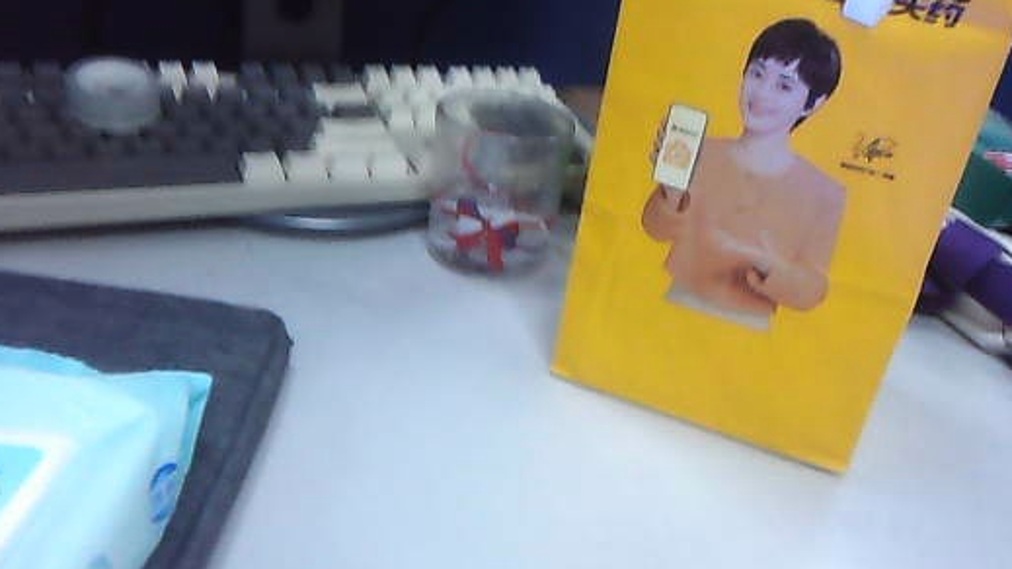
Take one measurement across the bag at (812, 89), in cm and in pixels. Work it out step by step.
True size ≈ 14.8 cm
Endpoints: (620, 23), (972, 145)
Size in pixels = sqrt((972 - 620)^2 + (145 - 23)^2) = 373 px
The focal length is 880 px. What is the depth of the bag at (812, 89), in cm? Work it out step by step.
Depth = focal length * true size / size in pixels = 880 * 14.8 / 373 = 34.9 cm
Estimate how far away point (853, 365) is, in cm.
38.9
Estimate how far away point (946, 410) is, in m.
0.479
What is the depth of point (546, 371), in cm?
44.3
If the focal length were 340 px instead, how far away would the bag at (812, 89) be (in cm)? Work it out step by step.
Depth = focal length * true size / size in pixels = 340 * 14.8 / 373 = 13.5 cm
